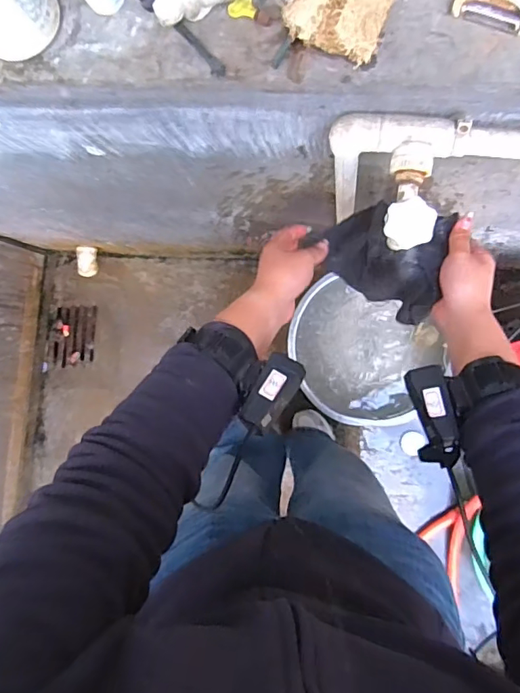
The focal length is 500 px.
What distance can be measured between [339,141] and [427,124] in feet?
0.275

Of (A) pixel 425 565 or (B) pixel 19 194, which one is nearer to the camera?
(A) pixel 425 565

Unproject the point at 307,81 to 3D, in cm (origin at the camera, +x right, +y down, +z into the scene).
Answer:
(4.2, -23.4, 42.9)

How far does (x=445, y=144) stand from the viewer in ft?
1.498

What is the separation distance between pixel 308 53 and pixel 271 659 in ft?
1.468

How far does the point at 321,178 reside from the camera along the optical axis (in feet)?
2.223

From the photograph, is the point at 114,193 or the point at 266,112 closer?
the point at 266,112

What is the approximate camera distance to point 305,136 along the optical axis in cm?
54.1

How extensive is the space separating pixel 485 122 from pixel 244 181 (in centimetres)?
34.7

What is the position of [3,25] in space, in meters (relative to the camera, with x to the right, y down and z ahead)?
(-0.222, -0.278, 0.425)

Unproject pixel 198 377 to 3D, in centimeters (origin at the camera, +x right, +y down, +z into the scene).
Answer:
(-5.0, 2.6, 41.8)

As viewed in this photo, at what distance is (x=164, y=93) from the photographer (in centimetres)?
46.9

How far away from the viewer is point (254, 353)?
466 mm

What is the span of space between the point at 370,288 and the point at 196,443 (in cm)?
33.4

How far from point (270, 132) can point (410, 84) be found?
0.171m

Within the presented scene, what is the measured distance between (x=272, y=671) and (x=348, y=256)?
0.494 m

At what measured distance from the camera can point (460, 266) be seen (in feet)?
1.708

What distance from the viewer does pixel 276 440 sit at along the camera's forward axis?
1.310 m

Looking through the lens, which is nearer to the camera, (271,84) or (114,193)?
(271,84)

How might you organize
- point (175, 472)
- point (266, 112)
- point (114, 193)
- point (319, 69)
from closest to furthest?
point (175, 472) < point (319, 69) < point (266, 112) < point (114, 193)

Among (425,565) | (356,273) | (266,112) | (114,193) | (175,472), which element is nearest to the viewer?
(175,472)

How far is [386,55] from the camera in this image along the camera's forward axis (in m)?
0.419

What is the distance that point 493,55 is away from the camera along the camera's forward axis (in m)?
0.412
